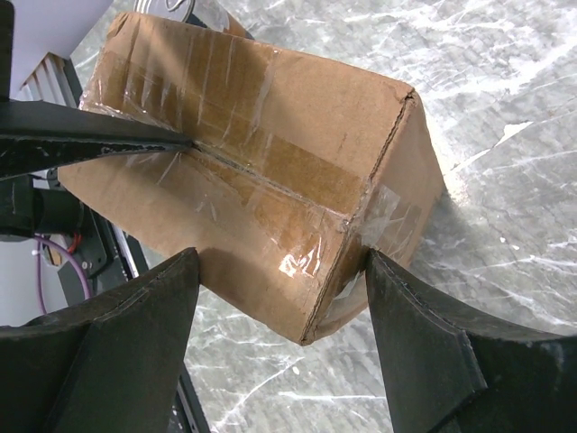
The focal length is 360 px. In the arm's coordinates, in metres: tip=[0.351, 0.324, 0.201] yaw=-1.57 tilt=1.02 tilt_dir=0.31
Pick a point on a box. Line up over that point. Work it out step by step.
Box: at (311, 170)
Spot straight below the gripper: (282, 258)
Offset right in the picture ≈ 0.021 m
Offset up in the picture ≈ 0.032 m
Picture right, in the arm's axes = (cos(yaw), sin(yaw)) = (cos(-1.57), sin(-1.57)) = (0.001, -1.000)
Picture up, in the arm's axes = (-sin(yaw), cos(yaw)) = (1.000, 0.001)
Move = offset right × picture right + offset up × picture up = 0.021 × (0.001, -1.000) + 0.032 × (1.000, 0.001) = (0.032, -0.021) m
Target = tip + move = (0.351, 0.324) + (0.032, -0.021) = (0.383, 0.303) m
Distance to move = √(0.032² + (-0.021)²) = 0.038 m
Already lined up (within 0.02 m)? 0.038 ≥ 0.02, so no
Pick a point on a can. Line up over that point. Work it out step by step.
Can: at (196, 15)
Spot straight below the gripper: (282, 258)
Offset right in the picture ≈ -0.147 m
Offset up in the picture ≈ 0.212 m
Picture right, in the arm's axes = (cos(yaw), sin(yaw)) = (cos(-1.57), sin(-1.57)) = (0.001, -1.000)
Picture up, in the arm's axes = (-sin(yaw), cos(yaw)) = (1.000, 0.001)
Move = offset right × picture right + offset up × picture up = -0.147 × (0.001, -1.000) + 0.212 × (1.000, 0.001) = (0.212, 0.147) m
Target = tip + move = (0.351, 0.324) + (0.212, 0.147) = (0.563, 0.471) m
Distance to move = √(0.212² + 0.147²) = 0.258 m
Already lined up (within 0.02 m)? 0.258 ≥ 0.02, so no
